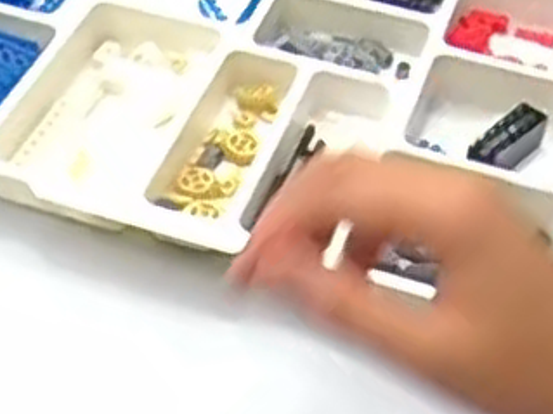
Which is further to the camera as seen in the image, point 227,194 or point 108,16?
point 108,16

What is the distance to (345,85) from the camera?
0.583 metres

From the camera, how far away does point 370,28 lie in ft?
2.039

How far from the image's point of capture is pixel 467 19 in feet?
2.085

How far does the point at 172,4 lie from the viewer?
67.1 centimetres

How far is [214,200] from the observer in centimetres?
53.3

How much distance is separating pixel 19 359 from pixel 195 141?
0.138 m

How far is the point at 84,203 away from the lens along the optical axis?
0.505m

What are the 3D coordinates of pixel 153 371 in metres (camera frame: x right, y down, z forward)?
(-0.052, 0.069, 0.481)

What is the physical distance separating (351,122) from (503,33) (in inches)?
5.01

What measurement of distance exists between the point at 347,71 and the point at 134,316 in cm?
17.4

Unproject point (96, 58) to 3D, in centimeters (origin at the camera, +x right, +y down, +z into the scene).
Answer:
(-9.5, -7.9, 60.3)

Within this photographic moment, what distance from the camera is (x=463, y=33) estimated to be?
0.633m

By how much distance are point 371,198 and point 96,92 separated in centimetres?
26.3

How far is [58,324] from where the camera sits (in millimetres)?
502

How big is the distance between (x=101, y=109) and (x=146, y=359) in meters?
0.152

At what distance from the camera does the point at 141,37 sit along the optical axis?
0.609 meters

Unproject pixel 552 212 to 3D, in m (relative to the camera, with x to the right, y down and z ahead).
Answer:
(0.125, 0.002, 0.527)

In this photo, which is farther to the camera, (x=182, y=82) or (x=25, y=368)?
(x=182, y=82)

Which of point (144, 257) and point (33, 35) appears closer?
point (144, 257)

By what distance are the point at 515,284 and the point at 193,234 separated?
183 mm
